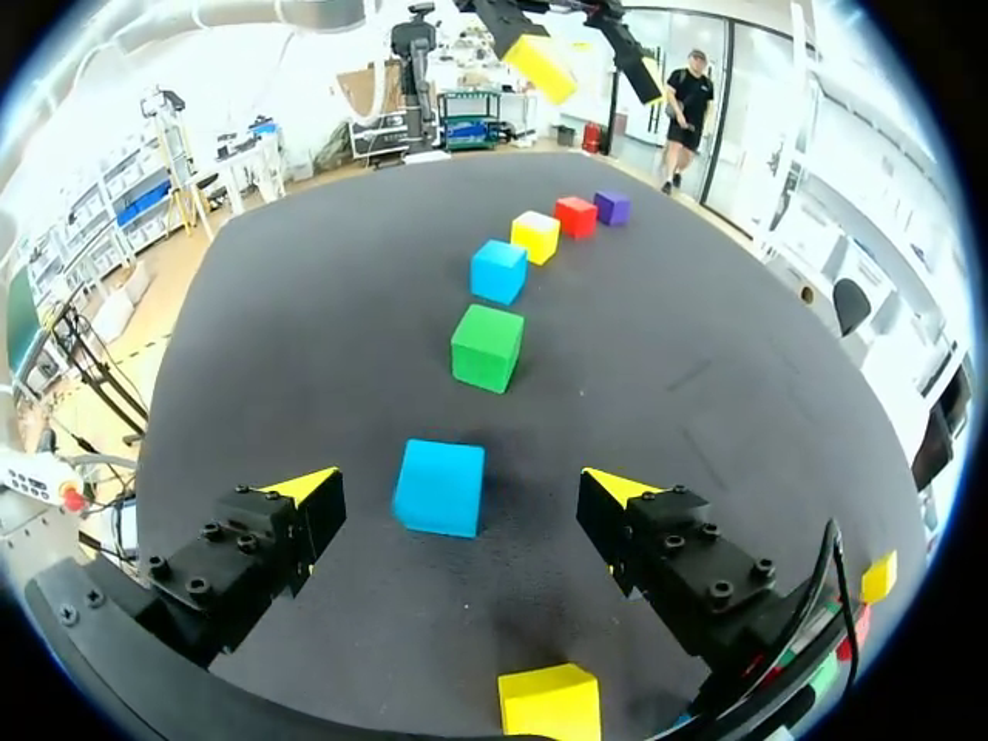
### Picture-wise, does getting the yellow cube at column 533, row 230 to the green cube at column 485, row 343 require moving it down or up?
Down

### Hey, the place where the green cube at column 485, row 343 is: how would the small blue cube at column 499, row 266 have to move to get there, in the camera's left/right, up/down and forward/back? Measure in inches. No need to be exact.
Left by 0in, down by 2in and back by 2in

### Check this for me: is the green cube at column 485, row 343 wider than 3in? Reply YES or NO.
NO

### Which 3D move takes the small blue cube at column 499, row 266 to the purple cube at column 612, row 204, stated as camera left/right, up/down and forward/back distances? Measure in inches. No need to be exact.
Right by 5in, up by 4in and forward by 4in

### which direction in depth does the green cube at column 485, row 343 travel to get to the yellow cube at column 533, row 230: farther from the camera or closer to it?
Farther

